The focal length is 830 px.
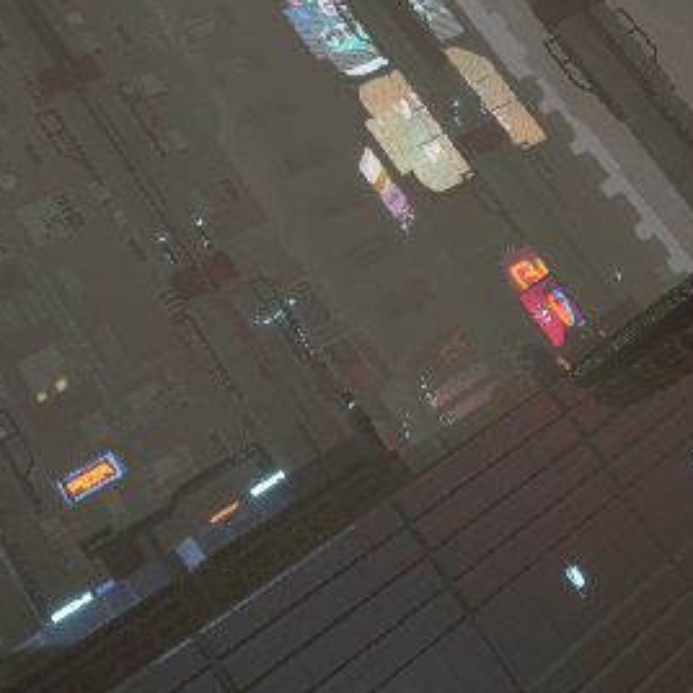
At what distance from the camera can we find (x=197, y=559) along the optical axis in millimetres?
21561

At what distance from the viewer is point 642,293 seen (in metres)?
39.2

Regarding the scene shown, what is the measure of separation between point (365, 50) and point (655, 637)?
29.9 meters

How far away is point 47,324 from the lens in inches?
1328

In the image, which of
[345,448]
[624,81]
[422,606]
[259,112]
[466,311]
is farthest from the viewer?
[259,112]

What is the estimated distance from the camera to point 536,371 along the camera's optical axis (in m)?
29.2

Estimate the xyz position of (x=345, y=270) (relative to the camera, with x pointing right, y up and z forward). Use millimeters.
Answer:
(79, 3848, 41638)

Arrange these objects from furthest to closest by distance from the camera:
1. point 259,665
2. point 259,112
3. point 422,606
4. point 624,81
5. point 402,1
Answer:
point 259,112 → point 402,1 → point 624,81 → point 422,606 → point 259,665

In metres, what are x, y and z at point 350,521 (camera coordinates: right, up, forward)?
(0.18, -4.68, 22.27)

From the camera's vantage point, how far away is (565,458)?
2377cm

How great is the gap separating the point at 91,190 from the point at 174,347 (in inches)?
317

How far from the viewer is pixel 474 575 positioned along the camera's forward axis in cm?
2195

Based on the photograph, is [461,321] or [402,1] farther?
[461,321]

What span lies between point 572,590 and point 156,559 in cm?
1125

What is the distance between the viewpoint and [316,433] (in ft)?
89.3

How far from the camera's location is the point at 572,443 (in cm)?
2391

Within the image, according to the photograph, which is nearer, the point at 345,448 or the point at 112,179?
the point at 345,448

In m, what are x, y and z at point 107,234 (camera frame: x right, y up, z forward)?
(-9.95, 4.76, 35.60)

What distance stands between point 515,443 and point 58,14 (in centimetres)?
2260

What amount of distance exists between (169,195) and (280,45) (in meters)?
16.1

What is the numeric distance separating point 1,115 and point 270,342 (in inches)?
709

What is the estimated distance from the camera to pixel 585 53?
25478 millimetres

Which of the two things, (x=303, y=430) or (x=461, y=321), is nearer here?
(x=303, y=430)
